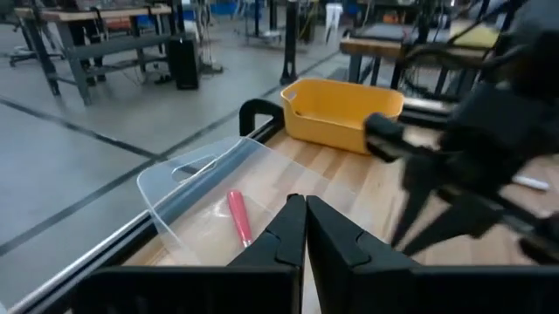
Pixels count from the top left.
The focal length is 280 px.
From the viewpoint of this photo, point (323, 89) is 57.5 centimeters away.
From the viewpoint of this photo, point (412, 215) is 22.2 centimeters away.
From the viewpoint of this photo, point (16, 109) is 272.0 centimeters away.
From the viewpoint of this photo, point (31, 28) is 289.9 centimeters away.
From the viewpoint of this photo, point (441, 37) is 138.5 centimeters away.
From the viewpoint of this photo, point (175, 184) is 32.7 centimeters away.
